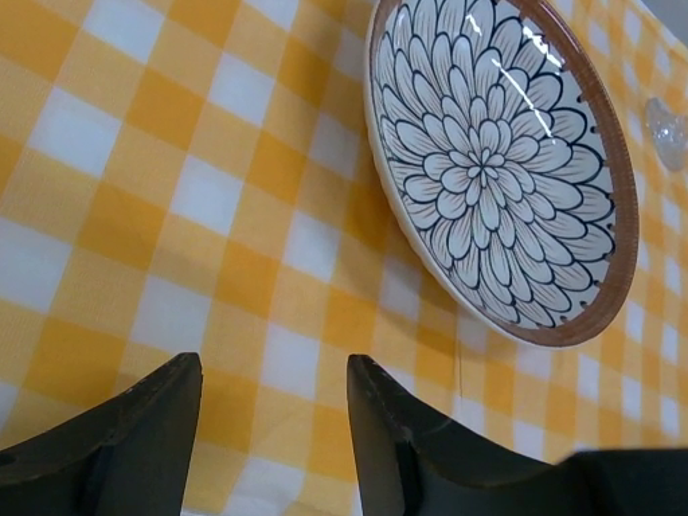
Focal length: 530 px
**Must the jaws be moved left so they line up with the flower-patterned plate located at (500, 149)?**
no

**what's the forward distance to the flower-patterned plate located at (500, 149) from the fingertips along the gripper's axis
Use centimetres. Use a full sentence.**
The remaining forward travel before the fingers are even with the flower-patterned plate located at (500, 149) is 17.5 centimetres.

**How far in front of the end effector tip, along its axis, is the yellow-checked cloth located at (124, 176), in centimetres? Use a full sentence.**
Looking down the gripper's axis, the fingertips are behind the yellow-checked cloth located at (124, 176) by 7.1 centimetres.

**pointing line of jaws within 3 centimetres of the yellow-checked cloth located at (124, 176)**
no

